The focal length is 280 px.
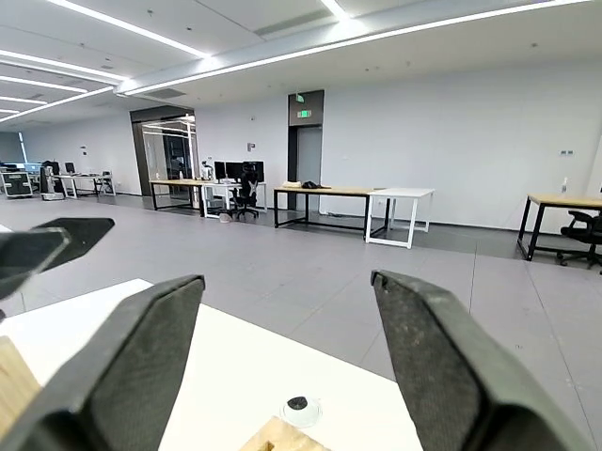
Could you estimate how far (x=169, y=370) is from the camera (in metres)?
0.075

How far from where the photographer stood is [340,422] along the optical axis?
353mm

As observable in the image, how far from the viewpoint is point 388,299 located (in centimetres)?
8.8

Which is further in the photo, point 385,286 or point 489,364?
point 385,286

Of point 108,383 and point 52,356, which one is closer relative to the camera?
point 108,383

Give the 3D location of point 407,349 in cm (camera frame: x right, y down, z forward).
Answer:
(2.9, 2.7, 7.6)

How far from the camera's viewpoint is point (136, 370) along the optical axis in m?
0.063

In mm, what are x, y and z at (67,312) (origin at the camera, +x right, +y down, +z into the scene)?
(-512, 142, 635)

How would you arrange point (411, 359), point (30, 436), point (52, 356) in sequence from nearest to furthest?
point (30, 436), point (411, 359), point (52, 356)

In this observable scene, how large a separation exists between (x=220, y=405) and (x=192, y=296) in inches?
14.13

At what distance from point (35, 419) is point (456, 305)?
0.281 ft

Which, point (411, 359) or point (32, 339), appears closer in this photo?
point (411, 359)

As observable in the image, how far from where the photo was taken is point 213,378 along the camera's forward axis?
434 millimetres

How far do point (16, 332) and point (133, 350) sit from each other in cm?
73.7

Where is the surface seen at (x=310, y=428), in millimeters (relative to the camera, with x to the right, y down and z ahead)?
(16, 216, 342)

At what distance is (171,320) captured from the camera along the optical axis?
0.254 ft

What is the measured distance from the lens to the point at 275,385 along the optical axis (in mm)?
416

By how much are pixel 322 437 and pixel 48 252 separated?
0.322 m

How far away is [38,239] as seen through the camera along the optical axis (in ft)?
0.598

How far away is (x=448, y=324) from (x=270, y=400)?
0.383 meters

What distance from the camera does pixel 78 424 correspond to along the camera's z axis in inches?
1.93

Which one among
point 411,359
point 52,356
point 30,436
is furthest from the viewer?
point 52,356
